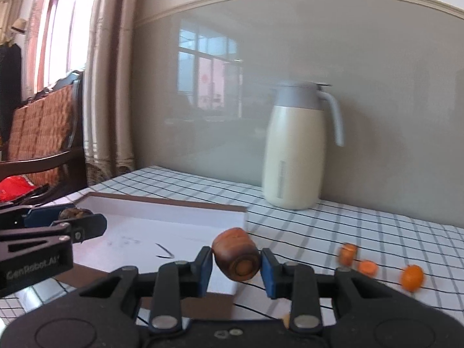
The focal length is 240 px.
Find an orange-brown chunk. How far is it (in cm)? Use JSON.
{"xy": [237, 258], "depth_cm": 13.1}
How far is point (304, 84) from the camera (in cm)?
43.1
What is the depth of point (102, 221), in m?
0.18
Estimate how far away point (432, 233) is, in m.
0.40
